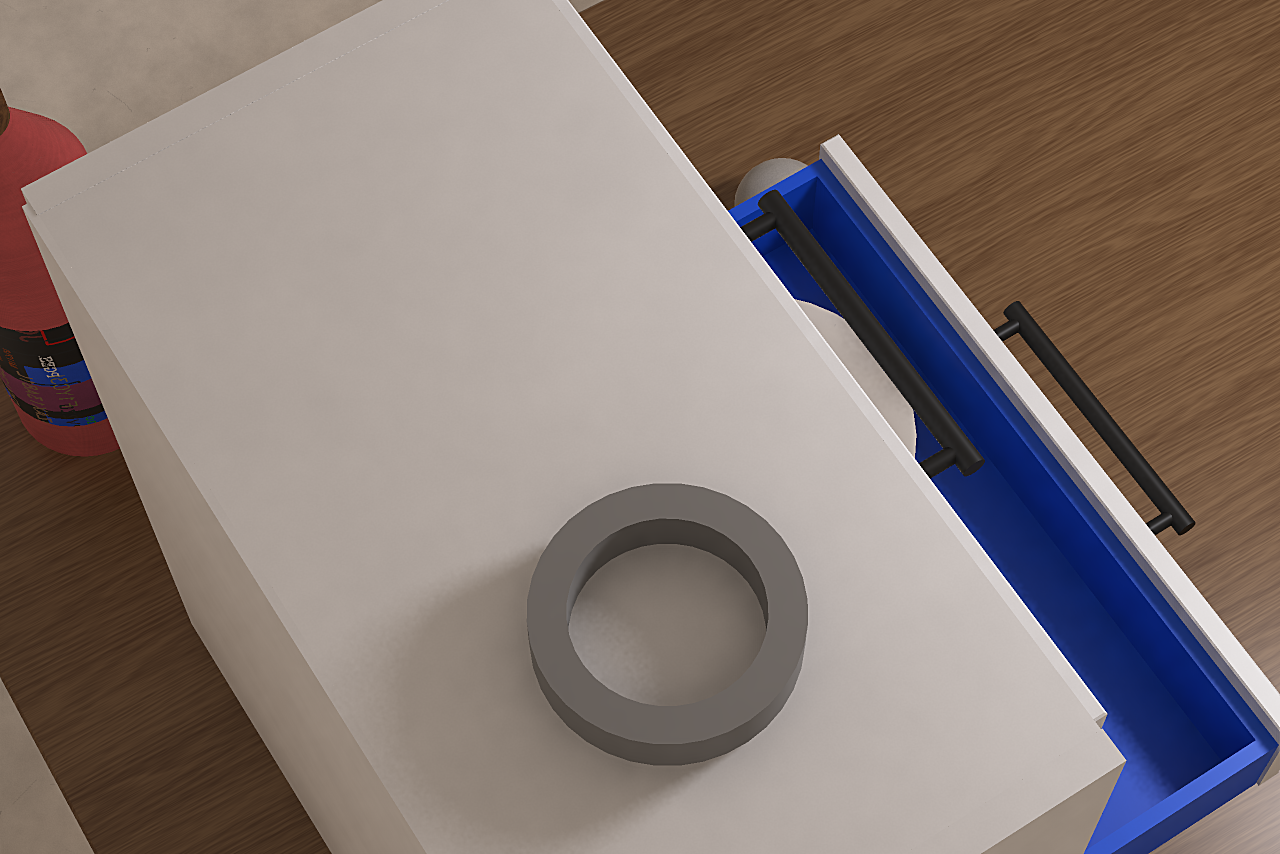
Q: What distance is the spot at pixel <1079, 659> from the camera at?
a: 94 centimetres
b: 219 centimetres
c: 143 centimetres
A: c
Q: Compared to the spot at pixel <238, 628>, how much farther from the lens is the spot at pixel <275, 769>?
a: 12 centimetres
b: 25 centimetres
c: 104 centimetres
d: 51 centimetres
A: b
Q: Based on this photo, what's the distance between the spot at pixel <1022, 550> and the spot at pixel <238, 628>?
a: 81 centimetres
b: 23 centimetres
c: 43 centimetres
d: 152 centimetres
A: c
